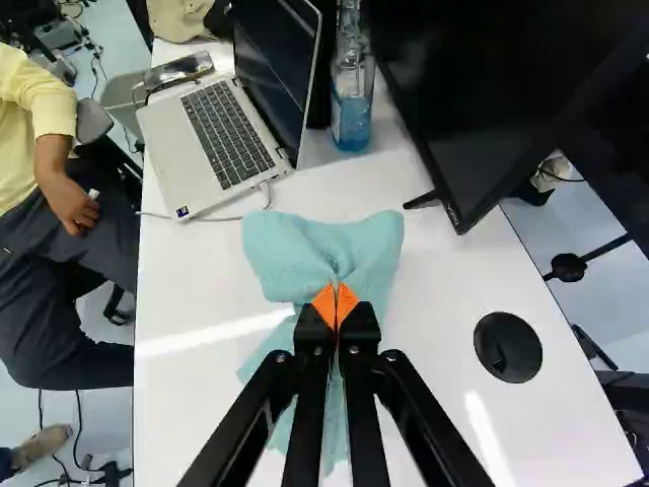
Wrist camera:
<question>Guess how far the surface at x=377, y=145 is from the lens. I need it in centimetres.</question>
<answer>46.1 centimeters</answer>
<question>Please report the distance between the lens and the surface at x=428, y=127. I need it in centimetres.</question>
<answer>35.6 centimeters</answer>
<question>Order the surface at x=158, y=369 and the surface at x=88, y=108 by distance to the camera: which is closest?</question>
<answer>The surface at x=158, y=369</answer>
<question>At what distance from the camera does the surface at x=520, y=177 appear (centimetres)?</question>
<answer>22.4 centimeters</answer>
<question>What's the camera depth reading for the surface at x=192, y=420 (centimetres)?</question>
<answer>29.9 centimeters</answer>
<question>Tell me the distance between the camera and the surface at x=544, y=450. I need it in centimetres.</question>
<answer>27.9 centimeters</answer>
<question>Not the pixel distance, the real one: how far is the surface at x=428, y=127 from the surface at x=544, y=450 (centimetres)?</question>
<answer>44.6 centimeters</answer>
